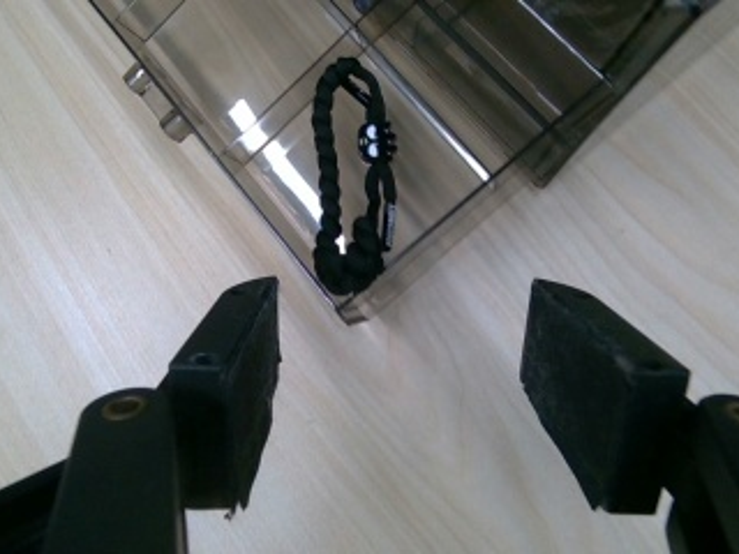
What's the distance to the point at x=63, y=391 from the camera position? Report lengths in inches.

Somewhere near 7.7 inches.

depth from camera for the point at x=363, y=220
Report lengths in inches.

Roughly 6.3 inches from the viewpoint.

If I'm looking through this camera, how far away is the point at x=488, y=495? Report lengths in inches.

Looks like 7.5 inches.

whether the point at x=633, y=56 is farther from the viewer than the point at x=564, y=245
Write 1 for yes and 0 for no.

0

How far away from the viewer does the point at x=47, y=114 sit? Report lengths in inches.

It's 8.6 inches away.

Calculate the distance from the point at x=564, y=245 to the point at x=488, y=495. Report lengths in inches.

~4.1 inches

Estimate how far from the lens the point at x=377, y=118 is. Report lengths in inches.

7.1 inches from the camera.

